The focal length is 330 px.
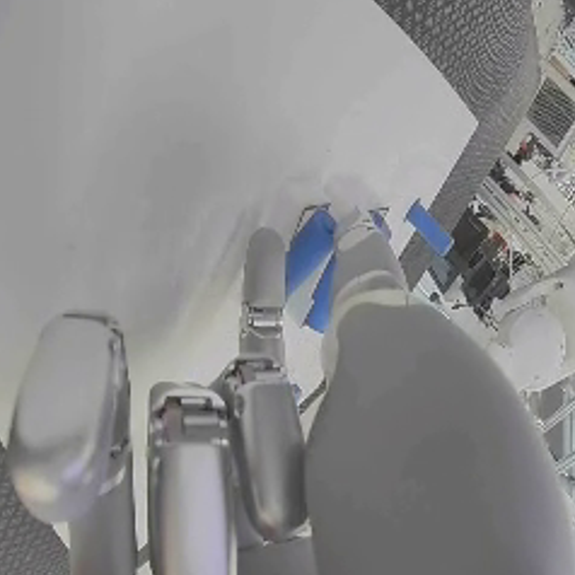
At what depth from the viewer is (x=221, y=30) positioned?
7.3 cm

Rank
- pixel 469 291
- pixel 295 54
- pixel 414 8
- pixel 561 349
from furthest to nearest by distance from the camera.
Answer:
pixel 469 291, pixel 561 349, pixel 414 8, pixel 295 54

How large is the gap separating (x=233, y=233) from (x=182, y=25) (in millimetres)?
64

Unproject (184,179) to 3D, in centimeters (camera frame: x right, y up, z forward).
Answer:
(-3.0, 2.5, 9.2)

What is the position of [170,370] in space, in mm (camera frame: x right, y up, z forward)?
(-51, -28, 135)

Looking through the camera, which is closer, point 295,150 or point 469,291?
point 295,150

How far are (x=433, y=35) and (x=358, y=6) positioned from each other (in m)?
0.07

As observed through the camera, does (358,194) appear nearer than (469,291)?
Yes

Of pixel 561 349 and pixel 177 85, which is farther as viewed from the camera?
pixel 561 349

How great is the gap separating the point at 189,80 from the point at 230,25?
0.01 metres

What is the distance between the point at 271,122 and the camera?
0.10 metres

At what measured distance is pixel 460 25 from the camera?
0.15 meters

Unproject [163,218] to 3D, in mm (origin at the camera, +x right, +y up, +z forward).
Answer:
(-37, 17, 93)

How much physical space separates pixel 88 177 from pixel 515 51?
0.37m

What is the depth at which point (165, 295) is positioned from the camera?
11.0cm

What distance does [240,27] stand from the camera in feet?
0.25

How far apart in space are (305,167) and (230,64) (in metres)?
0.06

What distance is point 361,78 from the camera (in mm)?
124

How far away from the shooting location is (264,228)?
13.2cm

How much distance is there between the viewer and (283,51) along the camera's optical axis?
91 millimetres

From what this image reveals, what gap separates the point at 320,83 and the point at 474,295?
1.88 m

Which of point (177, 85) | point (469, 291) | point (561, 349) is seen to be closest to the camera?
point (177, 85)

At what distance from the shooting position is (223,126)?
9.2 centimetres
